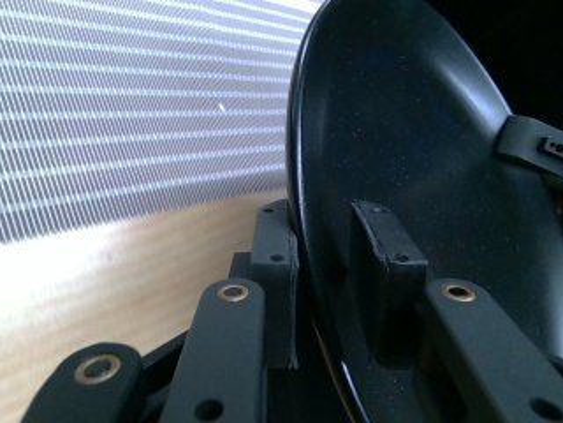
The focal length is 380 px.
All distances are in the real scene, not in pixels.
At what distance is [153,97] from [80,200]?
70mm

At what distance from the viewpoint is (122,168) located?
172 millimetres

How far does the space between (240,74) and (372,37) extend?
0.10 m

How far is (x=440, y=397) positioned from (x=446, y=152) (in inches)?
5.87

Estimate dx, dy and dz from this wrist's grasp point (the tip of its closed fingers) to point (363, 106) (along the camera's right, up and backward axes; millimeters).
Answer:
(23, 52, -52)

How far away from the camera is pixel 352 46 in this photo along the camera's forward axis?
16.6 centimetres

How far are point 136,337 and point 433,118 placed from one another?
16.8 centimetres

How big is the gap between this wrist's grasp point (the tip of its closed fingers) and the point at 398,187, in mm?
66

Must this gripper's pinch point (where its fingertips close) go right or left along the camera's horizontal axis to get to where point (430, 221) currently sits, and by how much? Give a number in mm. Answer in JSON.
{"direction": "right", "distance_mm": 54}

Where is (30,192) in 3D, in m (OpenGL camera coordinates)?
(-0.096, 0.007, -0.146)

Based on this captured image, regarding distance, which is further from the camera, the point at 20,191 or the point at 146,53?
the point at 146,53

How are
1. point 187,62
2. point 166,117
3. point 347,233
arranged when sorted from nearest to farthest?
1. point 347,233
2. point 166,117
3. point 187,62

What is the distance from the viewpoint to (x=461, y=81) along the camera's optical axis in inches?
7.99

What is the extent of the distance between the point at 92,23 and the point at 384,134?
15.5cm

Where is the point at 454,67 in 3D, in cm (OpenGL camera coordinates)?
(9.2, 7.6, -20.0)

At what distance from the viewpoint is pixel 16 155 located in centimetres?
14.8

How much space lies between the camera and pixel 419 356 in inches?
2.79

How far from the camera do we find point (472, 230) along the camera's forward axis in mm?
182

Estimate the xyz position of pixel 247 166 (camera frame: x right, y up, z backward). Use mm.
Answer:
(-19, 26, -219)

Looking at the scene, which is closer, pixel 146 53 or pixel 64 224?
pixel 64 224

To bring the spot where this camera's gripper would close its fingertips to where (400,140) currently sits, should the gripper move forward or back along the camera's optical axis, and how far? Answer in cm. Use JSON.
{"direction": "forward", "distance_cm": 6.0}

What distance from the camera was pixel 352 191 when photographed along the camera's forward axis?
0.14 meters

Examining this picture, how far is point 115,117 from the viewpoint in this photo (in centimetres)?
17.9

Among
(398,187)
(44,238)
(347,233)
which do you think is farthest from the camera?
(398,187)

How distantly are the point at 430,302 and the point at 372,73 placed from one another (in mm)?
132

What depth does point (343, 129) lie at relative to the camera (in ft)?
0.49

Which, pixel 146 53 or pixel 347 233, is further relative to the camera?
pixel 146 53
